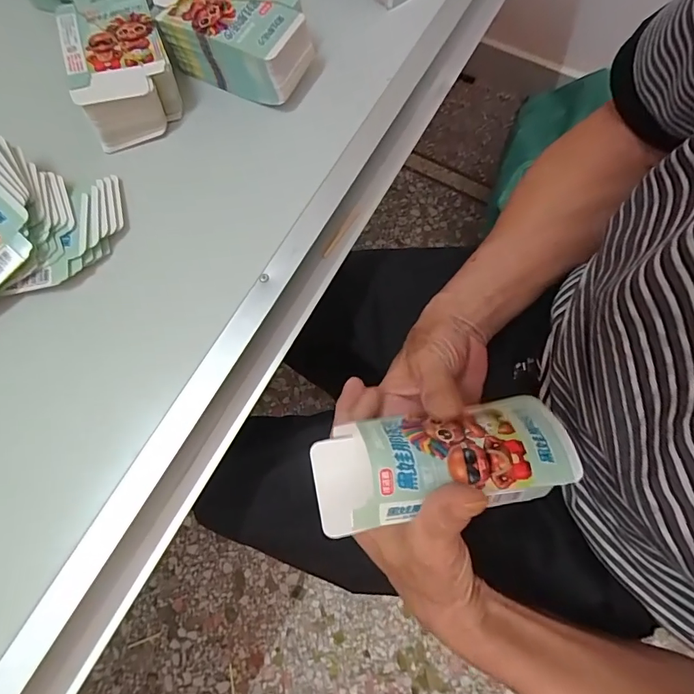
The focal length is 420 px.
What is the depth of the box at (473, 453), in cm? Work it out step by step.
Endpoints: (314, 486), (569, 435)
Real size ≈ 15.6 cm
Apparent size = √((569 − 314)² + (486 − 435)²) = 260 px
Depth = focal length × real size / apparent size = 420 × 15.6 / 260 = 25.2 cm
